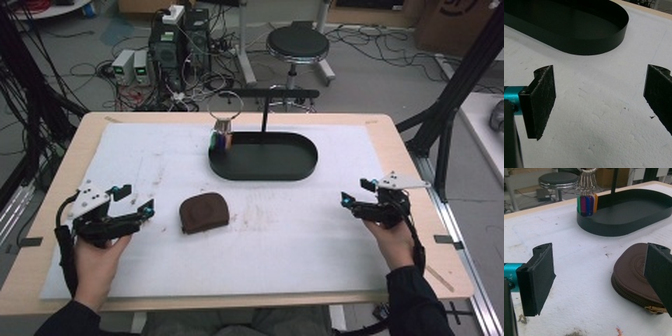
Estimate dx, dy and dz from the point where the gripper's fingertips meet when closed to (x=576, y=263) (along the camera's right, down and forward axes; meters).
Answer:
(-0.028, 0.012, 0.149)

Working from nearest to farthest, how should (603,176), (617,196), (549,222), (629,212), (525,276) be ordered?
(525,276) → (549,222) → (629,212) → (617,196) → (603,176)

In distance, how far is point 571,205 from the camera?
0.45 metres

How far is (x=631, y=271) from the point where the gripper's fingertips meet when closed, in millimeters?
115

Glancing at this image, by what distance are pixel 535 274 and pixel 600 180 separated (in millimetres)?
2813

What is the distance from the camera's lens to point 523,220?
0.37 metres

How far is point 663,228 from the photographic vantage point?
36.1 centimetres

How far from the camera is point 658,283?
94 mm

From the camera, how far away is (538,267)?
0.08 m

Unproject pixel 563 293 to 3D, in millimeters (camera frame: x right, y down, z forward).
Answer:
(-35, 59, 214)

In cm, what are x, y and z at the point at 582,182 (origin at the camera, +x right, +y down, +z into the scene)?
(-1.4, -16.3, 35.5)

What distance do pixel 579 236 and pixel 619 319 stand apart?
19.1 cm

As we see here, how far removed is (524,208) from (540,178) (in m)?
0.88

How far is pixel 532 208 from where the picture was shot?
1.527 feet

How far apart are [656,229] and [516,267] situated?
0.34m

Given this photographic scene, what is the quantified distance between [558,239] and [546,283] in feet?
0.76

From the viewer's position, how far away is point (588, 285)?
0.23 m

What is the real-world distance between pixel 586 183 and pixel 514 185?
152.6 centimetres

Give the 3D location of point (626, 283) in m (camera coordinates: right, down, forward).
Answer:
(0.050, 0.042, 0.199)

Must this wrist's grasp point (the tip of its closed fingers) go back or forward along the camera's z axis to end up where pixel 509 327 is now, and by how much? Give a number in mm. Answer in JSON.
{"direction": "back", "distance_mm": 67}

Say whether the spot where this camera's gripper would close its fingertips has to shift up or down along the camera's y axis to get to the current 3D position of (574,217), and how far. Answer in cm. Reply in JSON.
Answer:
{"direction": "up", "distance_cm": 9.8}

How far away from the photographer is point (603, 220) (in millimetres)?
382

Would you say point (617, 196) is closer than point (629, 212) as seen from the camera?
No

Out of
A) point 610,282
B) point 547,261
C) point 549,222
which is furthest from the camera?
point 549,222

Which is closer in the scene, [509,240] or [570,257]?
[570,257]

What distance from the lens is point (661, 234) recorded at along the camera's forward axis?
34.1 centimetres

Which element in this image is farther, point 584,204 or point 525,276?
point 584,204
